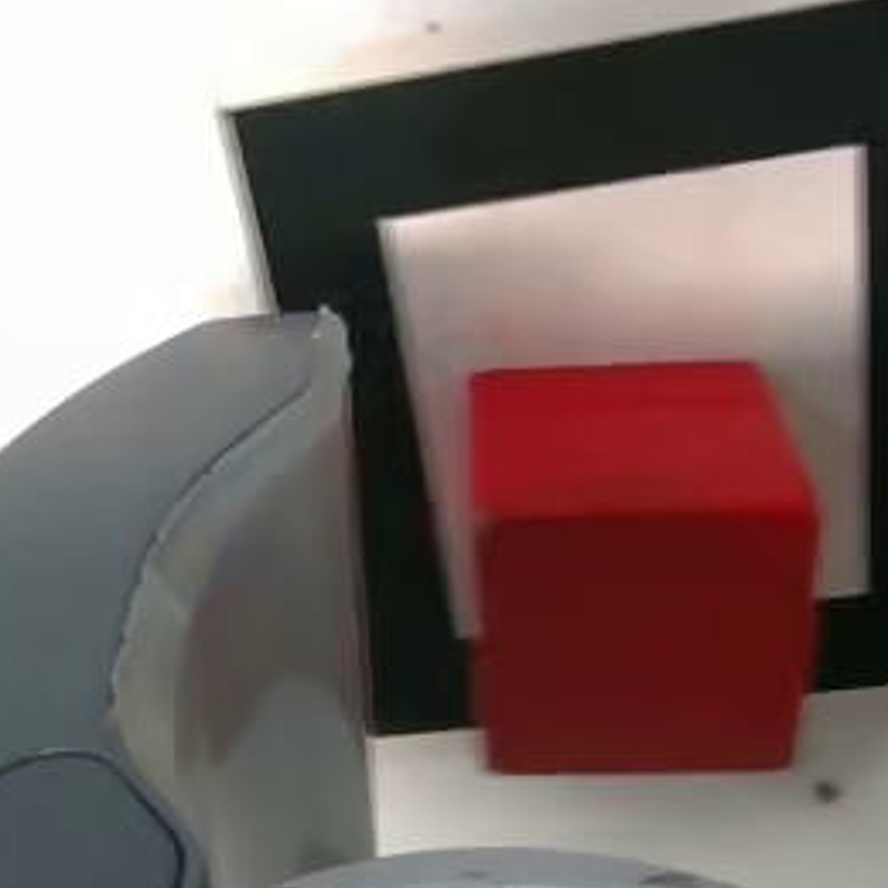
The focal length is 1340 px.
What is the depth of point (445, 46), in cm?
16.7
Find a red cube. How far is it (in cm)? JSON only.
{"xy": [647, 500], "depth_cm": 15.5}
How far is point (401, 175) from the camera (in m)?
0.176
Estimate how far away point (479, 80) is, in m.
0.169
